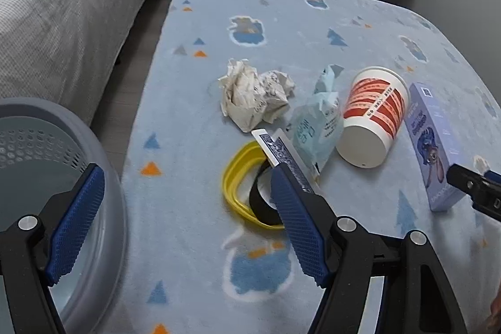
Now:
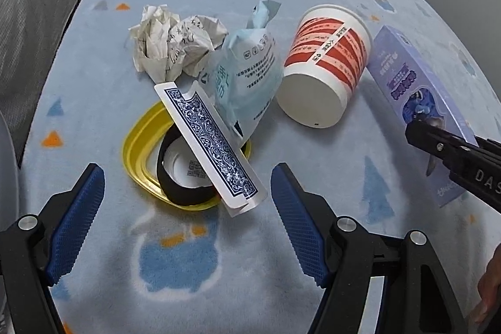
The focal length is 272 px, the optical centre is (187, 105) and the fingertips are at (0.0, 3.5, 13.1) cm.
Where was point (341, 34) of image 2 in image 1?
[388, 93]
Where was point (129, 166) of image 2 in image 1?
[226, 194]
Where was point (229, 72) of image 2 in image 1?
[316, 126]
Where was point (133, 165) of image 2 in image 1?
[228, 193]
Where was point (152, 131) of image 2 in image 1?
[240, 166]
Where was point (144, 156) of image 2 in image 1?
[234, 186]
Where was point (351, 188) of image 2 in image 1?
[387, 215]
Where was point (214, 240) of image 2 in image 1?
[289, 253]
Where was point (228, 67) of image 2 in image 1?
[314, 123]
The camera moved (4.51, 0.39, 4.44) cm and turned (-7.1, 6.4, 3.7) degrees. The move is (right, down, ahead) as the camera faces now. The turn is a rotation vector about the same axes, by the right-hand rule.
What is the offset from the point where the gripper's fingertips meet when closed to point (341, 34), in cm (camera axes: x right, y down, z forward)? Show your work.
Same point in image 1: (388, 93)
Lens distortion: too large to triangulate
Estimated depth ≈ 17.0 cm
Right of the camera ≈ 11.2 cm
Down from the camera ≈ -5.2 cm
From the fingertips = (right, down, depth) - fingertips = (11.2, -5.2, 17.0) - (0.0, 3.5, 13.1) = (11.2, -8.7, 3.9) cm
Between the fingers? no
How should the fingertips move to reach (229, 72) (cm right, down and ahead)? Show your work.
Same point in image 1: (316, 126)
Lens distortion: too large to triangulate
Estimated depth ≈ 13.3 cm
Right of the camera = (x - centre x) × depth / focal length = (229 - 187) × 13.3 / 272 = 2.1 cm
Down from the camera = (y - centre y) × depth / focal length = (72 - 105) × 13.3 / 272 = -1.6 cm
From the fingertips = (right, down, depth) - fingertips = (2.1, -1.6, 13.3) - (0.0, 3.5, 13.1) = (2.1, -5.1, 0.2) cm
Between the fingers? no
